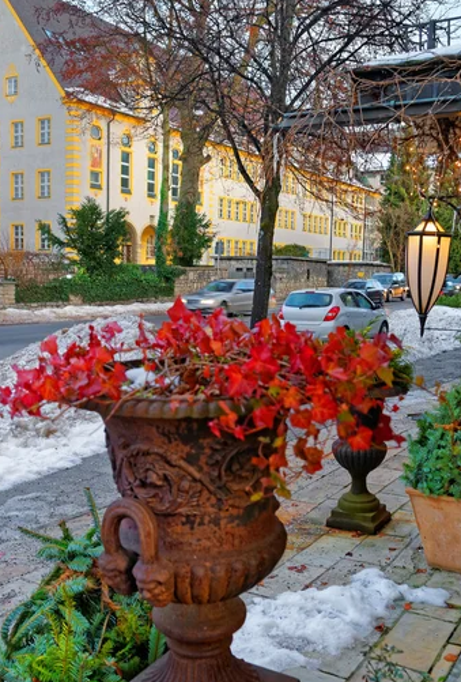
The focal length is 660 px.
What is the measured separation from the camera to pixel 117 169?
3576cm

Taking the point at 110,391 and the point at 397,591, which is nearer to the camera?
the point at 110,391

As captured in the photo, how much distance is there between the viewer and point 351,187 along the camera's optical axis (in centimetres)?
589

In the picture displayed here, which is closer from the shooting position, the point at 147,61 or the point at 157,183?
the point at 147,61

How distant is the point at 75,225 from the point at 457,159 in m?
22.2

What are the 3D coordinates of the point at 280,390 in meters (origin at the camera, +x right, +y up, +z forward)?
(0.13, -0.12, 1.65)

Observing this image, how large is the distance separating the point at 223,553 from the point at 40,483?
4.25 meters

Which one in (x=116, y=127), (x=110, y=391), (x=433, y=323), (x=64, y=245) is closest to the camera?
(x=110, y=391)

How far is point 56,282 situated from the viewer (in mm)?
25372

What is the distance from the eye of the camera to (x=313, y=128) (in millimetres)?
4551

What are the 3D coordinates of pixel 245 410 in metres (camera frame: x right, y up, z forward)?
(0.04, -0.18, 1.73)

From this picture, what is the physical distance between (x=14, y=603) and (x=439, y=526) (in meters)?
2.29

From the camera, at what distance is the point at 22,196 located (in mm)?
35892

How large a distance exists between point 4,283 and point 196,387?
23.1 m

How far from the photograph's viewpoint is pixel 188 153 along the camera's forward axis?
21132 mm

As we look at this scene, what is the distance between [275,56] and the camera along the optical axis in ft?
28.6

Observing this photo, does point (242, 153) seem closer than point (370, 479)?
No

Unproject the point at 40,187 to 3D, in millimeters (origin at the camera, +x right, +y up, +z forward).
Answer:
(-10001, 8076, 35019)

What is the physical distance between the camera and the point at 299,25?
892 centimetres

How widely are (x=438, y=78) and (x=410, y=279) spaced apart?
164 centimetres

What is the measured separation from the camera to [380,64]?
4091 millimetres

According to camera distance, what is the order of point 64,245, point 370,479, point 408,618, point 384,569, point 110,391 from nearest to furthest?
point 110,391
point 408,618
point 384,569
point 370,479
point 64,245

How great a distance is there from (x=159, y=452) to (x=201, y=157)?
22.9 m
